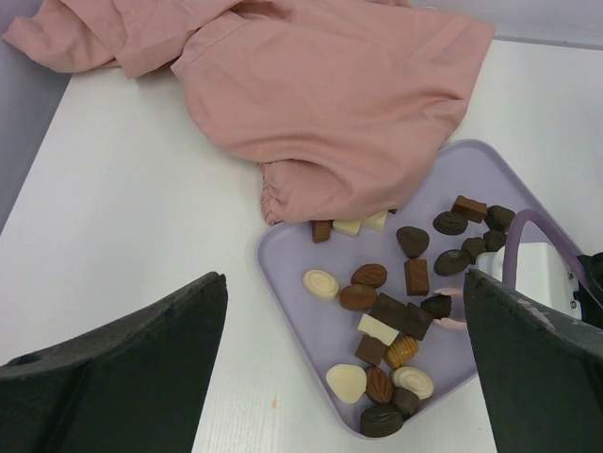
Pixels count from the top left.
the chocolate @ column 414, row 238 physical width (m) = 0.031
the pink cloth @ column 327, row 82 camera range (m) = 0.457
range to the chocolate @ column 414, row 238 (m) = 0.408
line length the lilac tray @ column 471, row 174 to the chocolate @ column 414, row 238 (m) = 0.127
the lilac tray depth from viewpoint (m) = 0.477
